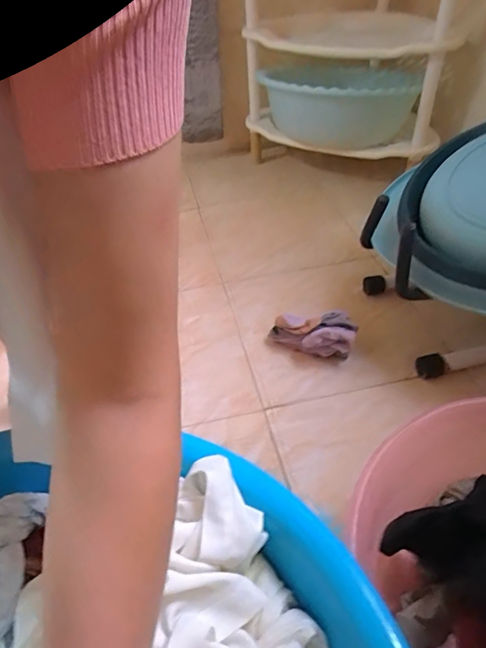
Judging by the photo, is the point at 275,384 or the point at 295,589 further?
the point at 275,384

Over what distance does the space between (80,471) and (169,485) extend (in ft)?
0.158

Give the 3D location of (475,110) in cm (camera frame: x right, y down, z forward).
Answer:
(54.4, -49.9, 105.3)

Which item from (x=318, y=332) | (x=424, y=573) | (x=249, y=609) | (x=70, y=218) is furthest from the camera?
(x=318, y=332)

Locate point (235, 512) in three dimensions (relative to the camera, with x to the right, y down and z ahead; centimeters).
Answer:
(-0.5, 13.4, 32.1)

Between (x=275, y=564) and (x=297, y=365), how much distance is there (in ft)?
1.162

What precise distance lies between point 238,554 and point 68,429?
0.502 ft

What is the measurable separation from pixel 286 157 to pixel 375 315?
633 mm

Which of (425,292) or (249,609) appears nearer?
(249,609)

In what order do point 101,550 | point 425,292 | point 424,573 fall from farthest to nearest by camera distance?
1. point 425,292
2. point 424,573
3. point 101,550

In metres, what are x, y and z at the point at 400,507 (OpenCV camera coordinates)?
(0.195, 0.228, 0.560)

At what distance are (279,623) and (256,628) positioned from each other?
0.053 feet

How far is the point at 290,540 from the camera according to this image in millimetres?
328

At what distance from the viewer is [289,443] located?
0.578m

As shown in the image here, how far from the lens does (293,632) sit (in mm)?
307

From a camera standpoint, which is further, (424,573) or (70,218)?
(424,573)

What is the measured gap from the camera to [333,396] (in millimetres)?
625

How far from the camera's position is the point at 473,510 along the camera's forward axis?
0.382m

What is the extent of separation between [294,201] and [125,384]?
0.886m

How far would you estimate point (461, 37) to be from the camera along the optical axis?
869 millimetres

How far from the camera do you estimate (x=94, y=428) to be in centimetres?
24.1

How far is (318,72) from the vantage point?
118.7 centimetres

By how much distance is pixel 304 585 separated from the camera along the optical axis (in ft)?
1.065
